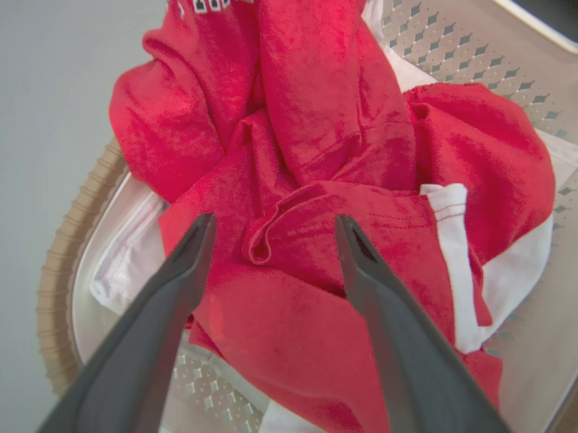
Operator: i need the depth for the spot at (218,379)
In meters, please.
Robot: 0.170 m.
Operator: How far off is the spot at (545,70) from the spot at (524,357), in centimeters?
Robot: 17.6 cm.
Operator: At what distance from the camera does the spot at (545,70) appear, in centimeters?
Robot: 18.7 cm.
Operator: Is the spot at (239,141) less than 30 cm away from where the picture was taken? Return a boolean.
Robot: True
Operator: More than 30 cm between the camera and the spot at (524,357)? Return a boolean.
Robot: False
